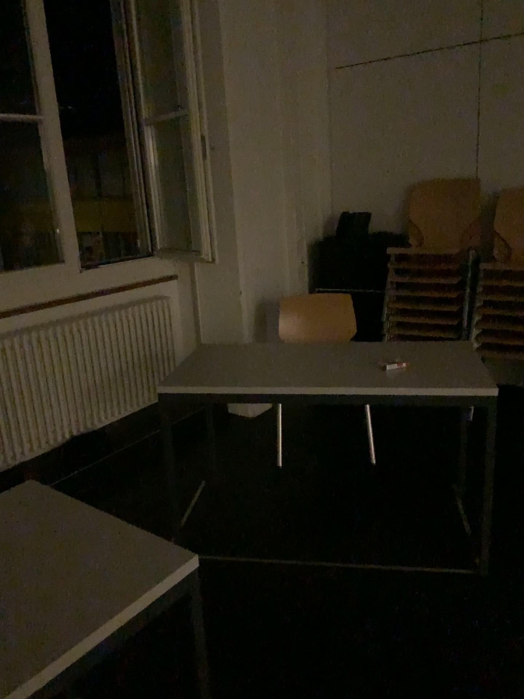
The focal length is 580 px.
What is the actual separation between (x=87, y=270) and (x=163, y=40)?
1318 millimetres

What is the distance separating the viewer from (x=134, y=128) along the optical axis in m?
3.40

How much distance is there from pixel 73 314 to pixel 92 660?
7.32ft

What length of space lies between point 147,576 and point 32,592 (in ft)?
0.68

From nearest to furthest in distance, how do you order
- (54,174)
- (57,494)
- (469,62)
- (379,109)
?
(57,494), (54,174), (469,62), (379,109)

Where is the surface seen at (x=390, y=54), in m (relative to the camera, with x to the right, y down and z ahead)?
(0.82, -1.83, 3.69)

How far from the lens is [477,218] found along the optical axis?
3.60 meters

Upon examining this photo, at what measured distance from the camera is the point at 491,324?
3195 mm

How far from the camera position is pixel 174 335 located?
369cm

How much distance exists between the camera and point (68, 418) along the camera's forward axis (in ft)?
9.91

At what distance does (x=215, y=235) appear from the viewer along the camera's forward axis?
3.33 metres

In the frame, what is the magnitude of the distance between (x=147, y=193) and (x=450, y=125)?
75.2 inches

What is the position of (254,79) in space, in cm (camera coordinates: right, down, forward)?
(-4, -155, 343)

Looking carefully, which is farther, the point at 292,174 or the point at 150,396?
the point at 292,174

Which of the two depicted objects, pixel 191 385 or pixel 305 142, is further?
pixel 305 142

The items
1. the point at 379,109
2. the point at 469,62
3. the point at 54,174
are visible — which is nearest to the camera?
the point at 54,174

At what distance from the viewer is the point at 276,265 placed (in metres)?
3.79

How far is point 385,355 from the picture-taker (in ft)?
7.62

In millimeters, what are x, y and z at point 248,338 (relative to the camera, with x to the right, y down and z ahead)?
(-80, -21, 3713)

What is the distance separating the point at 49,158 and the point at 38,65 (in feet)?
1.42

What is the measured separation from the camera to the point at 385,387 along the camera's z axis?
78.3 inches

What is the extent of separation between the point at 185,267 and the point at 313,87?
152 cm
